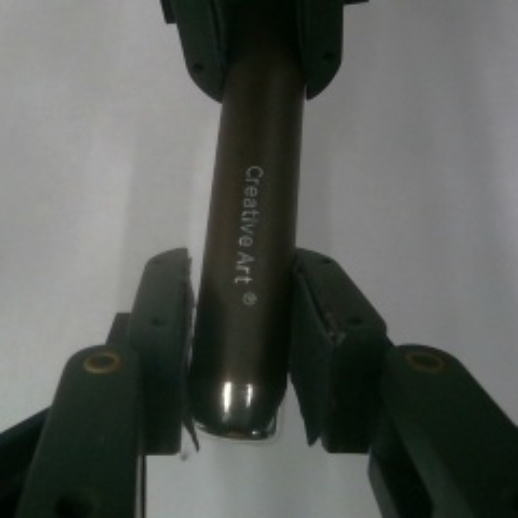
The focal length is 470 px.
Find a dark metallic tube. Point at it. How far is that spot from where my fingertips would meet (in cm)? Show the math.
Where the fingertips would meet: pixel (232, 290), depth ≈ 11.4 cm
Dark metallic tube: pixel (238, 372), depth ≈ 8.0 cm
Forward = object depth − fingertip depth = 8.0 − 11.4 = -3.4 cm
Right of the fingertips ≈ -0.2 cm
Down from the fingertips ≈ 1.2 cm
Straight-line distance = √(forward² + right² + down²) = √((-3.4)² + (-0.2)² + 1.2²) = 3.6 cm
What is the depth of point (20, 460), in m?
0.064
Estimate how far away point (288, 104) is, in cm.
8.9
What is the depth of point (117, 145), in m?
0.175
